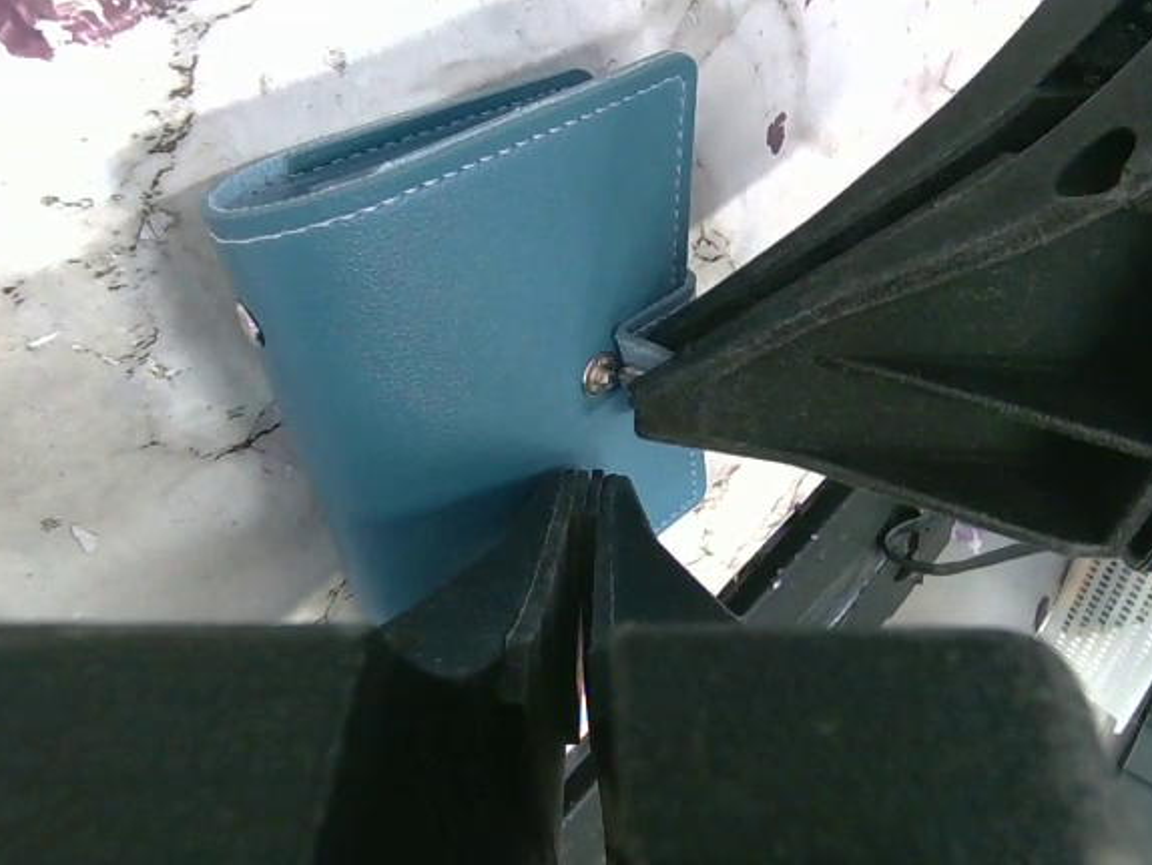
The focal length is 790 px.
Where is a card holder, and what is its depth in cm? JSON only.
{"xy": [438, 263], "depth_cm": 10.8}
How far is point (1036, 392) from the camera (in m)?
0.117
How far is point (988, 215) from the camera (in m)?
0.101
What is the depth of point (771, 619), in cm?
30.6
